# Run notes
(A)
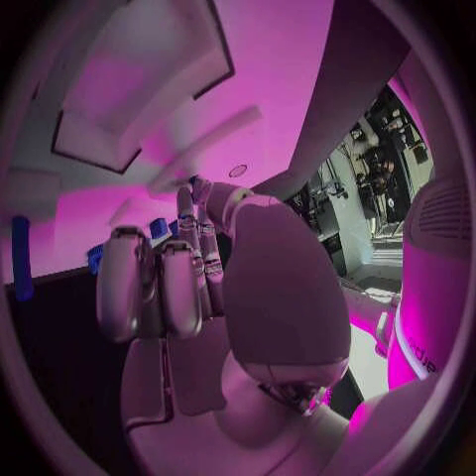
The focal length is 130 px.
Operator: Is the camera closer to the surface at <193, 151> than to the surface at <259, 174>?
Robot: yes
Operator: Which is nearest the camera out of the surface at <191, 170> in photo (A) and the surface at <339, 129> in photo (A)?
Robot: Going with the surface at <191, 170> in photo (A).
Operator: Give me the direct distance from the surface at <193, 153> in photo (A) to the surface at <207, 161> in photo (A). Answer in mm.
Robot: I get 19 mm.
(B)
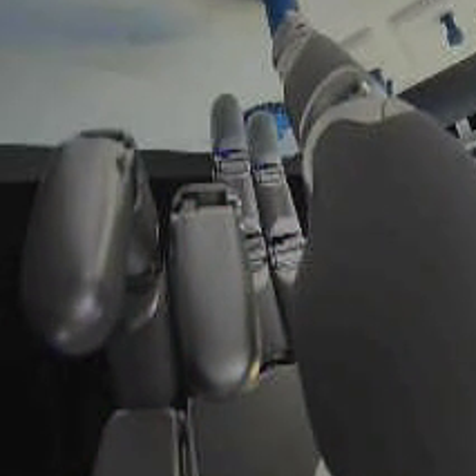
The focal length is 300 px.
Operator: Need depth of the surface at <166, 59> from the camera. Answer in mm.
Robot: Looks like 171 mm.
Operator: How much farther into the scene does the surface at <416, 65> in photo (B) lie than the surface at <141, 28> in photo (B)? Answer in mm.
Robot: Something like 104 mm.
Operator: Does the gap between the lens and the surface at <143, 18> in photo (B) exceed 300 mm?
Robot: no
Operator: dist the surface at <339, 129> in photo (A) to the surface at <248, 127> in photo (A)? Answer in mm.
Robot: About 176 mm apart.
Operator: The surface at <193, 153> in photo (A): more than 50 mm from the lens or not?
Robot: yes
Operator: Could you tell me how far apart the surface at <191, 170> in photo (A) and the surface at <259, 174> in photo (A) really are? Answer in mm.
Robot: Best guess: 119 mm.
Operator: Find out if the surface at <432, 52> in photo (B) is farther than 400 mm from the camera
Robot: no
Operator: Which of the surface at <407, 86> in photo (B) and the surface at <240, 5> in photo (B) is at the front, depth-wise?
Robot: The surface at <240, 5> in photo (B) is closer to the camera.
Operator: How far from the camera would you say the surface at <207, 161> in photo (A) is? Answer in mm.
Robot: That's 108 mm.
